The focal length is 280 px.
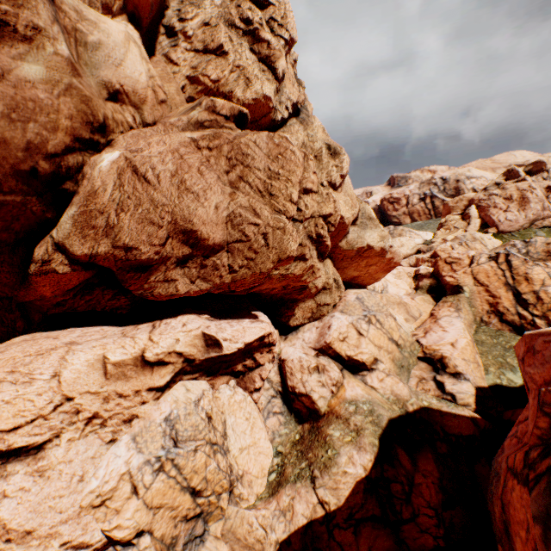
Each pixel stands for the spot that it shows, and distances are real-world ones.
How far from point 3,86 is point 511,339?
3142 centimetres

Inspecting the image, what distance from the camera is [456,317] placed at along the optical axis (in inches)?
917

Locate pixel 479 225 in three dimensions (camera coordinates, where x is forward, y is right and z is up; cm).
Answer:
(3644, 2693, 666)

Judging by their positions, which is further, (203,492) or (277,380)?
(277,380)

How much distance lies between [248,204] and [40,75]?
8.25m

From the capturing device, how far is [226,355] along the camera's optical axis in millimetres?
13719

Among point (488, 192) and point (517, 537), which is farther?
point (488, 192)

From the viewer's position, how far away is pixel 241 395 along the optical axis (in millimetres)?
16156

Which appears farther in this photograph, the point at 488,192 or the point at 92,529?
the point at 488,192

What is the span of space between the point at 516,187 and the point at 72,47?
45902 mm

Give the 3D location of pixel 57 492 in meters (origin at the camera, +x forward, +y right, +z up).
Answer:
(8.89, -7.04, -6.99)

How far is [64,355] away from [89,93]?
10184 mm

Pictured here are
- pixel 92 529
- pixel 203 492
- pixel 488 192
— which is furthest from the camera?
pixel 488 192

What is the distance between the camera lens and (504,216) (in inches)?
1342

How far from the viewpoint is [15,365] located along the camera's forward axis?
974 cm

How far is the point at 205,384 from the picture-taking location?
14.2 m

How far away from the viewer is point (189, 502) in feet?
38.3

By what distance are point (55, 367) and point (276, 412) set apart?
41.3 ft

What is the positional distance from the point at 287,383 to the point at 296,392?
0.98 metres

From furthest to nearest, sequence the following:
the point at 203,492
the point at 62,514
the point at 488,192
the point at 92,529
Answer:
the point at 488,192 > the point at 203,492 > the point at 92,529 > the point at 62,514

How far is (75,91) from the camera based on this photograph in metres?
10.3

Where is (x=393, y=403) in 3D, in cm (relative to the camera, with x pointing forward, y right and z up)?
(1644, 706, -763)

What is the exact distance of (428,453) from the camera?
44.8 feet
